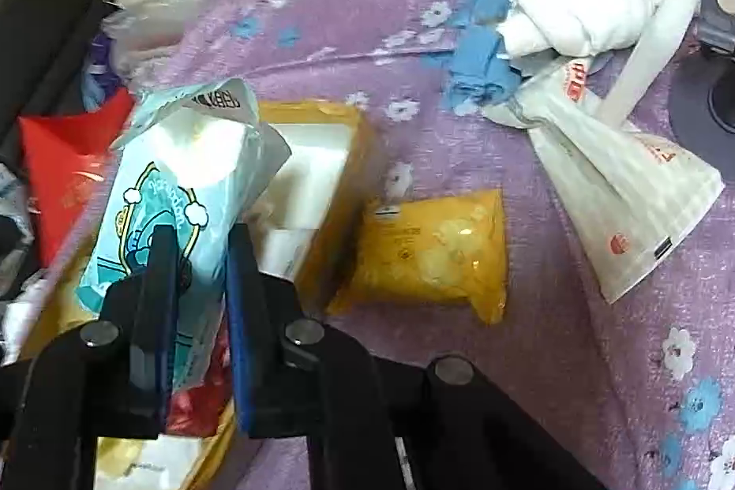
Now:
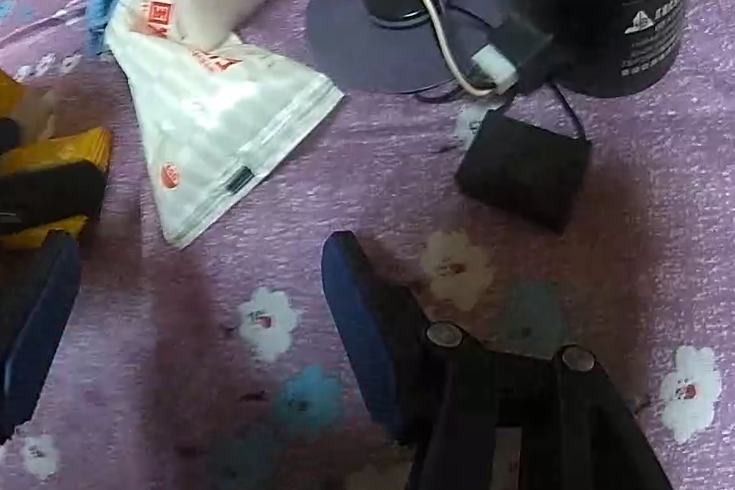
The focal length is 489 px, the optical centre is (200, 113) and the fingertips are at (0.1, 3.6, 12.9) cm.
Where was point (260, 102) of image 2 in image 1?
[686, 188]
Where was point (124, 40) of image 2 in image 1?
[576, 119]
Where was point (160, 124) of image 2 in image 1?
[614, 199]
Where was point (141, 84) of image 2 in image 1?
[600, 163]
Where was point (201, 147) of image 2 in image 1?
[649, 222]
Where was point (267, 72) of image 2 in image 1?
[689, 165]
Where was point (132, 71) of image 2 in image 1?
[587, 150]
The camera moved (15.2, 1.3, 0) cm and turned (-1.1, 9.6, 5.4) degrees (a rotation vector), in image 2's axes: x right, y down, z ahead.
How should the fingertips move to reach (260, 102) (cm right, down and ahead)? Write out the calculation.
Match in image 1: (686, 188)
Lens distortion: too large to triangulate
Estimated depth ≈ 14.5 cm
Right of the camera = (x − centre x) × depth / focal length = (260 − 200) × 14.5 / 489 = 1.8 cm
Down from the camera = (y − centre y) × depth / focal length = (102 − 113) × 14.5 / 489 = -0.3 cm
Offset = (right, down, depth) − fingertips = (1.8, -0.3, 14.5) − (0.1, 3.6, 12.9) = (1.7, -3.9, 1.6) cm
Is that point where the fingertips would close? no
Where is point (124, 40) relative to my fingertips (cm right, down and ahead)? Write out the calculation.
Match in image 1: (576, 119)
Lens distortion: too large to triangulate
Estimated depth ≈ 18.0 cm
Right of the camera = (x − centre x) × depth / focal length = (124 − 200) × 18.0 / 489 = -2.8 cm
Down from the camera = (y − centre y) × depth / focal length = (40 − 113) × 18.0 / 489 = -2.7 cm
Offset = (right, down, depth) − fingertips = (-2.8, -2.7, 18.0) − (0.1, 3.6, 12.9) = (-2.9, -6.3, 5.1) cm
Is that point where the fingertips would close? no
